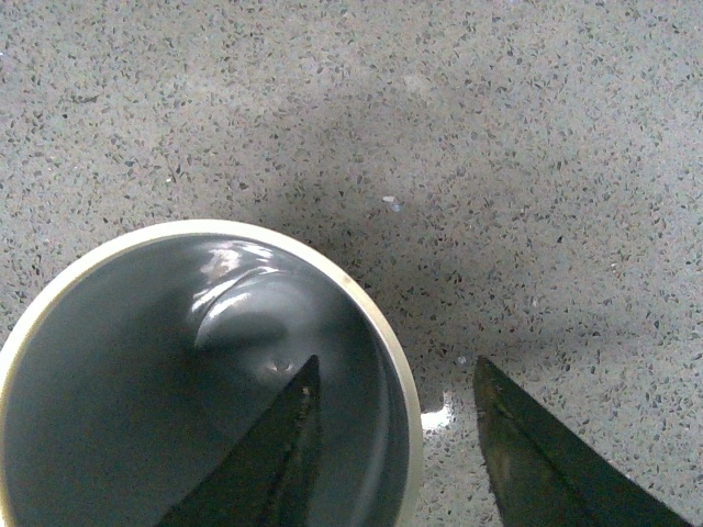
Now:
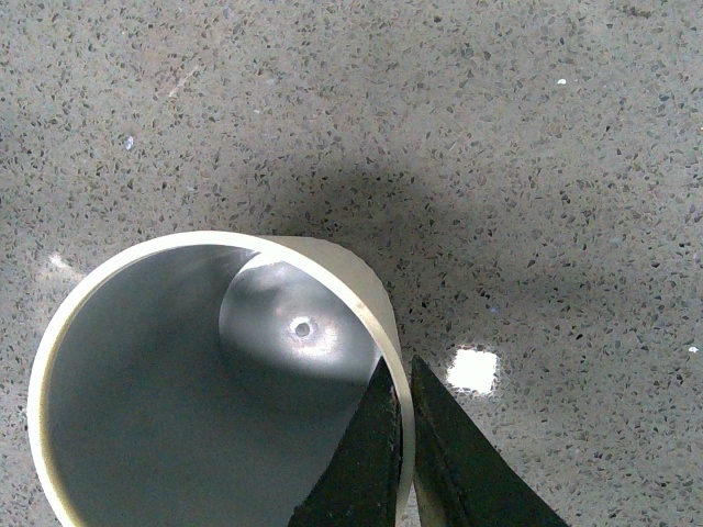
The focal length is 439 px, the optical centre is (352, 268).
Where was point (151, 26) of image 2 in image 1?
out of view
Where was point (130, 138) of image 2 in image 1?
out of view
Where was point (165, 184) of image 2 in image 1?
out of view
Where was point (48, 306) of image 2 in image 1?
out of view
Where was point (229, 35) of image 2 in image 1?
out of view
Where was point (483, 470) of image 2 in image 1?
on the gripper
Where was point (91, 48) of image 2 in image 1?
out of view
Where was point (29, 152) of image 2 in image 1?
out of view
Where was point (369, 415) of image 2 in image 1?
on the gripper
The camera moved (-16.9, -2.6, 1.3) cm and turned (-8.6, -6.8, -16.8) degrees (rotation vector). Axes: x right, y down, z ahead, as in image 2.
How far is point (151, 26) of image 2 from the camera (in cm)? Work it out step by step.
Match in image 1: out of view, so can't triangulate
Depth ≈ 18.3 cm
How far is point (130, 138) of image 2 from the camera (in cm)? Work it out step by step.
Match in image 1: out of view, so can't triangulate
Depth ≈ 18.7 cm
